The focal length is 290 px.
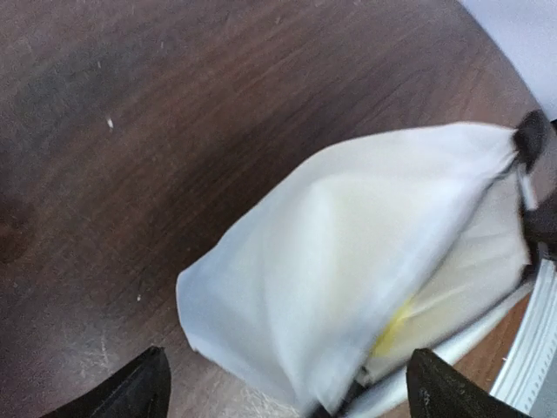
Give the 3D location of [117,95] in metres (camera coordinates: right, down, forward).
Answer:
(-0.115, -0.084, 0.166)

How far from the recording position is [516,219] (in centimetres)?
11.5

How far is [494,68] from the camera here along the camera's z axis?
314 millimetres

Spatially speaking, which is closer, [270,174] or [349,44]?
[270,174]

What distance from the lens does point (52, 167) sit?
0.482ft

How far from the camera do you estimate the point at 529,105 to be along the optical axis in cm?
33.3

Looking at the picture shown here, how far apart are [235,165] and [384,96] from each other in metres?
0.145

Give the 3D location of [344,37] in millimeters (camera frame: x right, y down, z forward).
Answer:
(53, -165, 230)

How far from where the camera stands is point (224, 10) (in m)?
0.200

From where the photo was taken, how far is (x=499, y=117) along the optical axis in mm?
288

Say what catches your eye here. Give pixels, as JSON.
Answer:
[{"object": "pouch", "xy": [349, 262]}]

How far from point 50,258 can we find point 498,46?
0.617 metres

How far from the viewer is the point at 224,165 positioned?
18.1cm

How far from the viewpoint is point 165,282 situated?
160 millimetres

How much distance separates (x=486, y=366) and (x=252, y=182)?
28.5 centimetres

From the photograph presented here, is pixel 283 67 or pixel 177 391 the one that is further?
pixel 283 67

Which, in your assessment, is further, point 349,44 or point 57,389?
point 349,44

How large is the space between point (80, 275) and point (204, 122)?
0.126 metres
